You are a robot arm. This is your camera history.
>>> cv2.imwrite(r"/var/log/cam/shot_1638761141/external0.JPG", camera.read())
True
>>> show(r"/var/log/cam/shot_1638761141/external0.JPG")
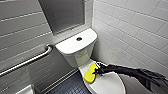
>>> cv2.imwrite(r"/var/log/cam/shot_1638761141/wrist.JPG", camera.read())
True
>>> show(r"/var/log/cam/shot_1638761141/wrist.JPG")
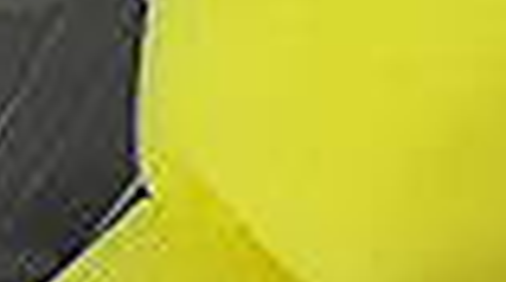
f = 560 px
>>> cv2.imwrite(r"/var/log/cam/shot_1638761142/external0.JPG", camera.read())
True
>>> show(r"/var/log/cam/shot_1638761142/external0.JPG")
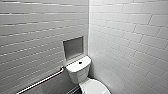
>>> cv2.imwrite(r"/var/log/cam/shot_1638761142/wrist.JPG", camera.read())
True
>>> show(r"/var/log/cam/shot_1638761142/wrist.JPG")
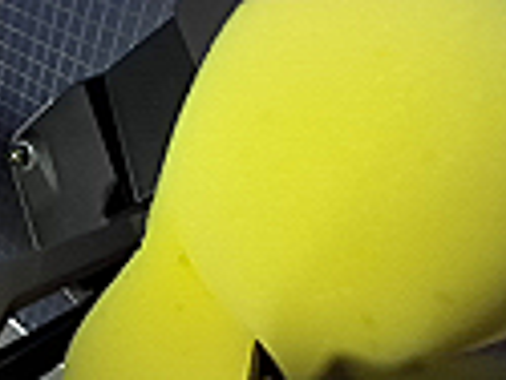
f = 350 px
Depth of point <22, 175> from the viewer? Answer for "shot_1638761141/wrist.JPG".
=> 706 millimeters
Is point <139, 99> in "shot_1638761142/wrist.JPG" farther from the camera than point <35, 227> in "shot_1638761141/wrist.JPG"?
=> no
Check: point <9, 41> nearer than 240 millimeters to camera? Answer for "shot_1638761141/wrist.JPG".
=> no
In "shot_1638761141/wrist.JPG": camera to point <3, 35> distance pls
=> 533 millimeters
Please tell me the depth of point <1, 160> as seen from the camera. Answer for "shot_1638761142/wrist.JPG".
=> 1009 millimeters
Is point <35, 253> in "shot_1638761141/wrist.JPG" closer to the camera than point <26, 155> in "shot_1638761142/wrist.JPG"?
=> no
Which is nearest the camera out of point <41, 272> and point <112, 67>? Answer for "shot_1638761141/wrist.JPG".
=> point <112, 67>
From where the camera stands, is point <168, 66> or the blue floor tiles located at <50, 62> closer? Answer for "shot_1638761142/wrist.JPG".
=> point <168, 66>
